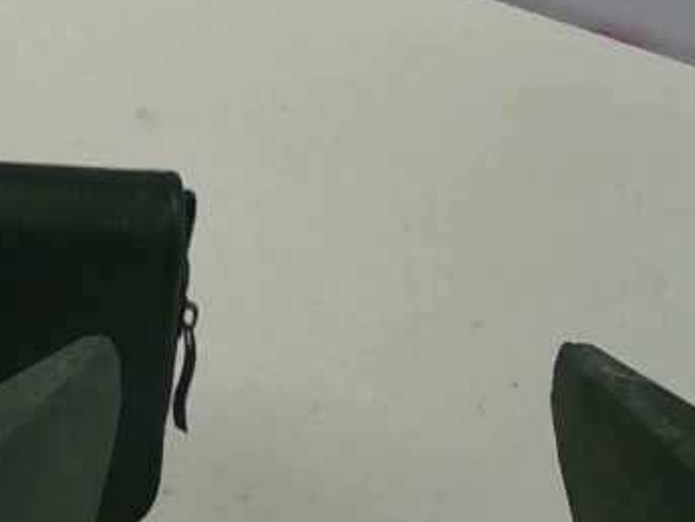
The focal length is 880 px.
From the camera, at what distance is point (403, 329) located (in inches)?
22.11

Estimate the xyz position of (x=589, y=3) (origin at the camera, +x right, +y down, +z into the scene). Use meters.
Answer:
(0.209, -0.223, 0.750)

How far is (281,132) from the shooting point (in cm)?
64.5

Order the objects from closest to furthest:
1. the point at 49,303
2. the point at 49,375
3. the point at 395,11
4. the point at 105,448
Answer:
1. the point at 49,375
2. the point at 105,448
3. the point at 49,303
4. the point at 395,11

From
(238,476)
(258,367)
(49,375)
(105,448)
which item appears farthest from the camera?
(258,367)

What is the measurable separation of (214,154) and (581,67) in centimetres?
32.1

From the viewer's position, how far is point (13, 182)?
200 millimetres

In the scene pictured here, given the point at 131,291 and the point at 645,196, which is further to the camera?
the point at 645,196

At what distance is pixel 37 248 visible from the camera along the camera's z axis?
7.90 inches

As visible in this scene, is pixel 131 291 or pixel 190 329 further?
pixel 190 329

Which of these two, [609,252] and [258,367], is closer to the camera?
[258,367]

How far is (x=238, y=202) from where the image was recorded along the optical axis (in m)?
0.603

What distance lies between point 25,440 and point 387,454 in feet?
1.381

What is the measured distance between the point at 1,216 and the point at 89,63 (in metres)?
0.500

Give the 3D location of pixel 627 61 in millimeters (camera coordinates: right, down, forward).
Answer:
(239, -170, 741)

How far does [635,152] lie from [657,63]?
0.115m

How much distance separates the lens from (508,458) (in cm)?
51.9

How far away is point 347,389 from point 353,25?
0.335m

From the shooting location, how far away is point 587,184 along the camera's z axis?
2.150ft

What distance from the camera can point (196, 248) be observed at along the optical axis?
1.891ft

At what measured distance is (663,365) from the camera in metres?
0.572

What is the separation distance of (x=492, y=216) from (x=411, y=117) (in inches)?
4.16

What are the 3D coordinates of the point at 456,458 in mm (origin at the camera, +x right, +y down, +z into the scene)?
(64, 116, 515)
